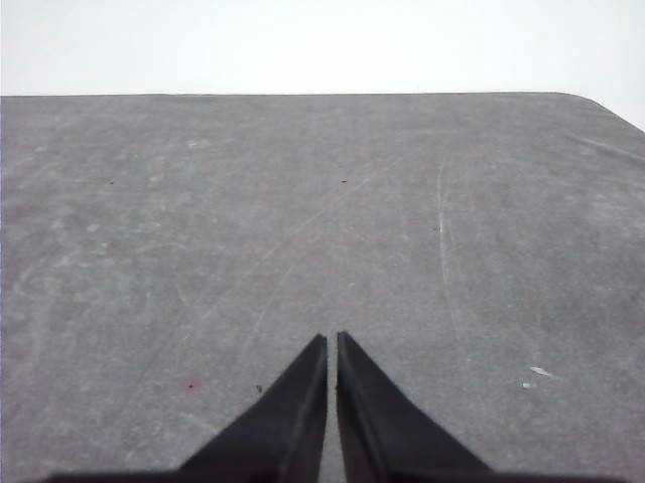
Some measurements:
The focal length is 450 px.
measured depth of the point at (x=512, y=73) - 68.3 centimetres.
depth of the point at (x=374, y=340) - 27.8 centimetres.
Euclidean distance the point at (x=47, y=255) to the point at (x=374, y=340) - 25.6 centimetres.
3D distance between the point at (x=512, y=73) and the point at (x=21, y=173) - 64.9 centimetres.
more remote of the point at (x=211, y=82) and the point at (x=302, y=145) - The point at (x=211, y=82).
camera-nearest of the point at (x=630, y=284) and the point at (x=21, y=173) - The point at (x=630, y=284).
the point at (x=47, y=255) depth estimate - 34.8 centimetres.
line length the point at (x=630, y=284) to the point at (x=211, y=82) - 58.7 centimetres.
